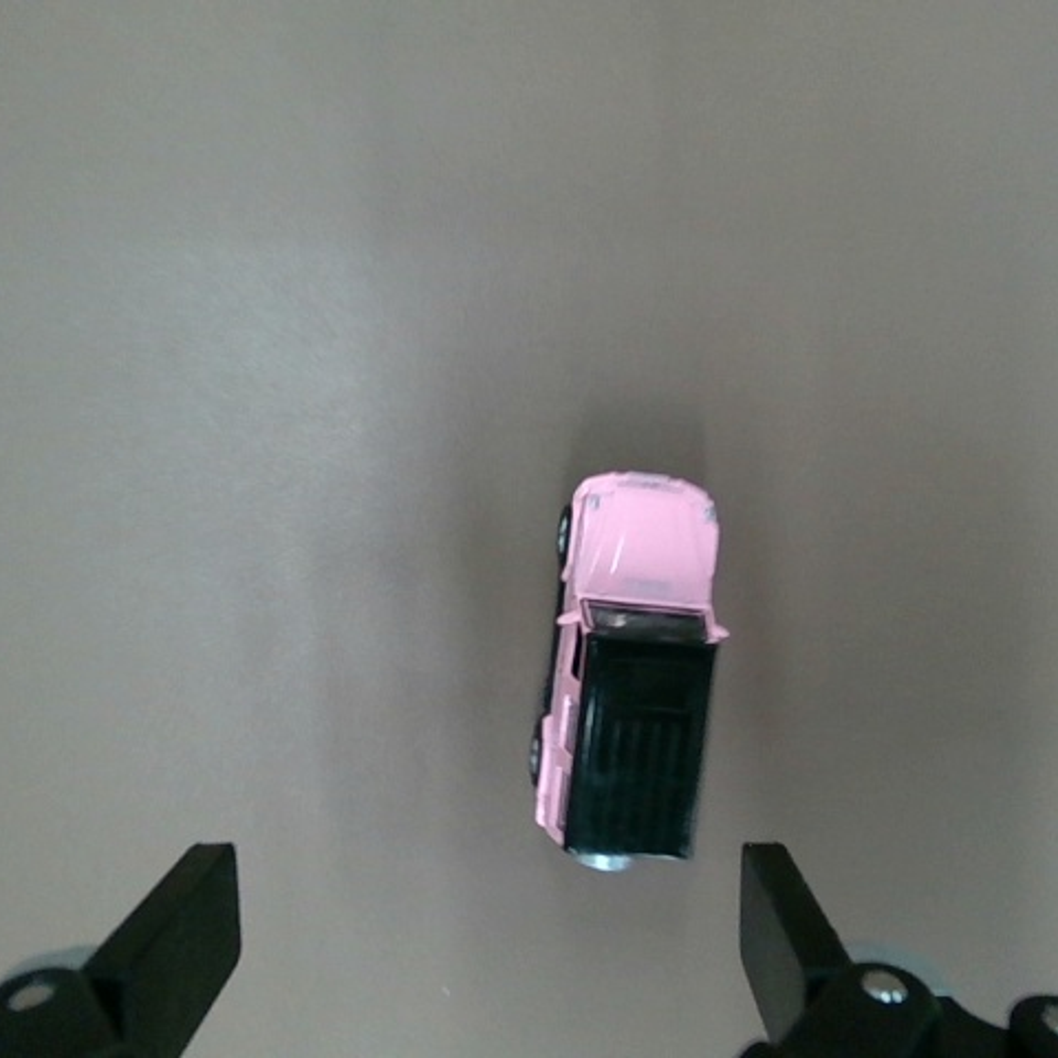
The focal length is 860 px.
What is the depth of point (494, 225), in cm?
30.0
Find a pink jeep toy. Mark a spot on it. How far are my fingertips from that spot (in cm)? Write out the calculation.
Where the fingertips would meet: pixel (491, 861), depth ≈ 16.4 cm
Pink jeep toy: pixel (618, 732), depth ≈ 26.5 cm
Ahead = object depth - fingertip depth = 26.5 - 16.4 = 10.1 cm
Right of the fingertips ≈ 3.3 cm
Down from the fingertips ≈ -0.2 cm
Distance = sqrt(ahead^2 + right^2 + down^2) = sqrt(10.1^2 + 3.3^2 + (-0.2)^2) = 10.6 cm
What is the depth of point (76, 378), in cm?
28.5
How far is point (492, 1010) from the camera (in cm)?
31.7
